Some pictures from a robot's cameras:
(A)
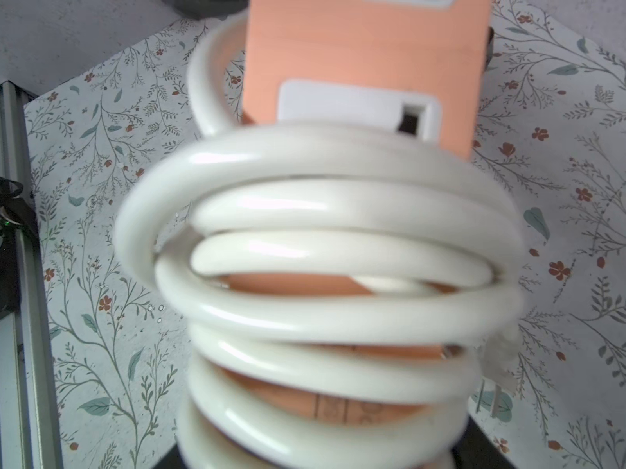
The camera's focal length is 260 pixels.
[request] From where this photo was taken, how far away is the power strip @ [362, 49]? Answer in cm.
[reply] The power strip @ [362, 49] is at a depth of 6 cm.
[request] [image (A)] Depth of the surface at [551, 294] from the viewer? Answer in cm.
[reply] The depth of the surface at [551, 294] is 22 cm.
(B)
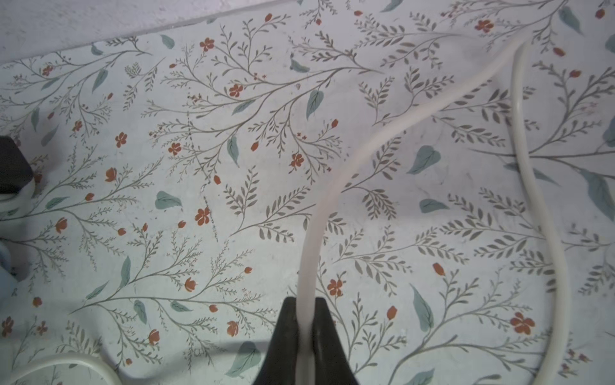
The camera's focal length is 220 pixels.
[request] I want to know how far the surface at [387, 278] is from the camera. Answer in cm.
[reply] Seen from the camera, the surface at [387, 278] lies at a depth of 18 cm.
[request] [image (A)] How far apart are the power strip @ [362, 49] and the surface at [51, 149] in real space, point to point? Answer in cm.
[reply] Taking depth into account, the power strip @ [362, 49] and the surface at [51, 149] are 54 cm apart.
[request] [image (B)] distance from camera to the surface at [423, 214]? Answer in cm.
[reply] The surface at [423, 214] appears at a camera distance of 19 cm.
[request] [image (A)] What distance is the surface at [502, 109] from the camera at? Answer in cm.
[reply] The surface at [502, 109] appears at a camera distance of 29 cm.
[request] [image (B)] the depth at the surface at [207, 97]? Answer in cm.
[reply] The depth at the surface at [207, 97] is 25 cm.
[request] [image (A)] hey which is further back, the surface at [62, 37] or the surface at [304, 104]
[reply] Of the surface at [62, 37] and the surface at [304, 104], the camera is farther from the surface at [62, 37].
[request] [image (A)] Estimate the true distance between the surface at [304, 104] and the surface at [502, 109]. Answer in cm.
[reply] The vector from the surface at [304, 104] to the surface at [502, 109] has a length of 34 cm.
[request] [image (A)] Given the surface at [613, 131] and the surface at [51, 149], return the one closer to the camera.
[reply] Weighing the surface at [613, 131] against the surface at [51, 149] for camera distance, the nearer is the surface at [613, 131].
